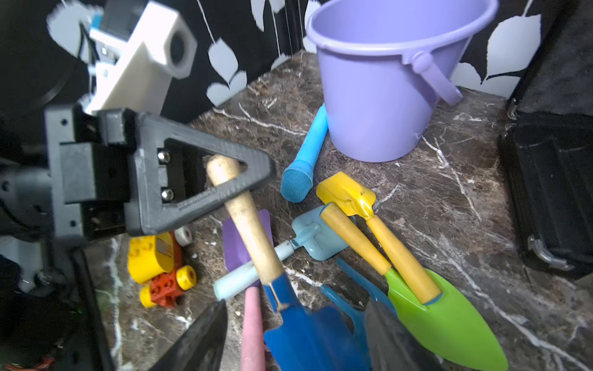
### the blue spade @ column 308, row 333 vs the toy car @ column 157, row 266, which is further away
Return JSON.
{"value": "toy car"}

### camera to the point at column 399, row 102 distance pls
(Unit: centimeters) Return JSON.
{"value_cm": 25.4}

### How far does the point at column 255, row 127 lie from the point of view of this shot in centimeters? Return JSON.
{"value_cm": 46.8}

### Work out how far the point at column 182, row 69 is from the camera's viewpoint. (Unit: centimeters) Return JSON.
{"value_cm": 15.7}

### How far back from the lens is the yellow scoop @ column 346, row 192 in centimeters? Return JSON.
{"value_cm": 30.0}

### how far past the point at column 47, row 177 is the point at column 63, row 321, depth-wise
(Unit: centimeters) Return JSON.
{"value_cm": 14.5}

